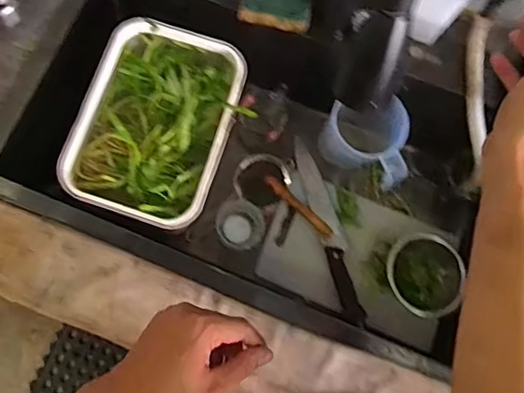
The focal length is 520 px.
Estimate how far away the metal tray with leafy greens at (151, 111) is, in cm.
73.9
